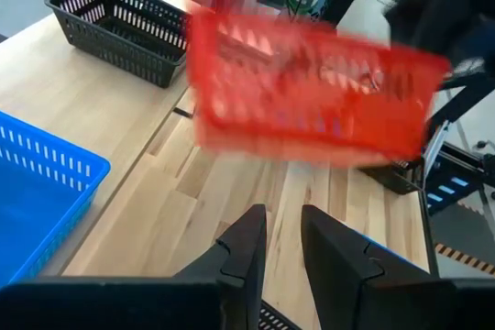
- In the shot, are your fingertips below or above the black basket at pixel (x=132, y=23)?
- Below.
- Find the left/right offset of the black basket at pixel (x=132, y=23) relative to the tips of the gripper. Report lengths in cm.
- 19.3 cm to the left.
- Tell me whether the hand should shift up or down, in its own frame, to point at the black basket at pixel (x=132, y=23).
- Up.
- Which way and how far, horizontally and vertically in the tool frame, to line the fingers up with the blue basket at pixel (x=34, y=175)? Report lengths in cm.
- 21.3 cm to the left; 4.1 cm down.
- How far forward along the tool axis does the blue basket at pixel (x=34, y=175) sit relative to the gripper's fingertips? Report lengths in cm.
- 14.6 cm.
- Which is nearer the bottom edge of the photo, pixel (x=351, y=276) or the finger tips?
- Pixel (x=351, y=276).
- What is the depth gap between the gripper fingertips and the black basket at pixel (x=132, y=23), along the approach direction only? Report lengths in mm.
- 360 mm.
